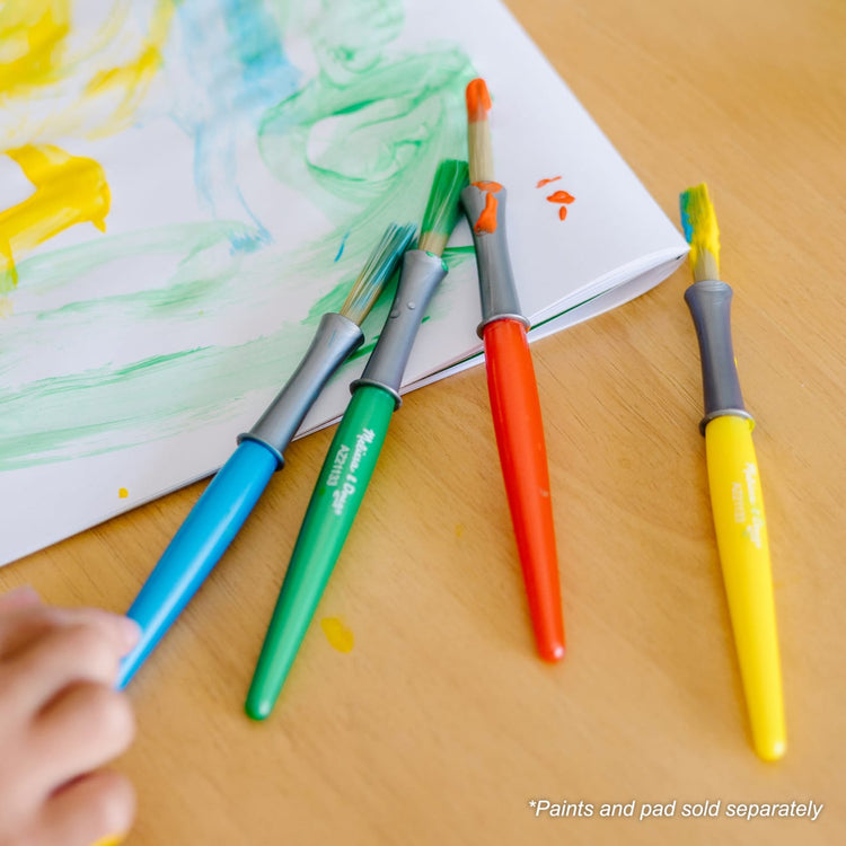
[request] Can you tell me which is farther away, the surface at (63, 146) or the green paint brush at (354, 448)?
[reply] The surface at (63, 146)
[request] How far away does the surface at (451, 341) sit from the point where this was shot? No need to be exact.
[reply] About 0.42 m
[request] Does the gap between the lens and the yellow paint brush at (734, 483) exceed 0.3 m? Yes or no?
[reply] Yes
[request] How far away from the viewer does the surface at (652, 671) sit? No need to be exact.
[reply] About 0.36 m
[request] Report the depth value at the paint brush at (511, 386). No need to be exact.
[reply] About 0.39 m
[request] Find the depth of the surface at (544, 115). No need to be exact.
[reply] About 0.47 m
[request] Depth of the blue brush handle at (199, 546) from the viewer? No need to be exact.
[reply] About 0.36 m
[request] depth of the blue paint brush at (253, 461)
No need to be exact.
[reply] About 0.38 m
